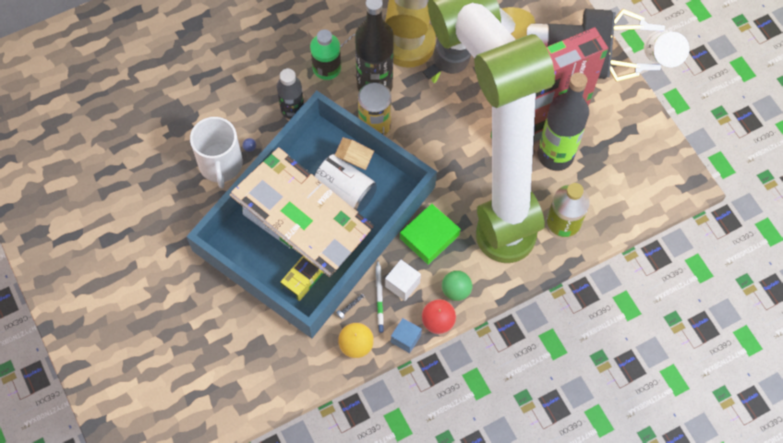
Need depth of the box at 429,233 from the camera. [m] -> 2.28
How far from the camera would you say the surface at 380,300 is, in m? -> 2.25
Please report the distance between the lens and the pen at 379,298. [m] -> 2.25
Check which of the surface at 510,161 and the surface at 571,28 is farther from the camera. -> surface at 571,28
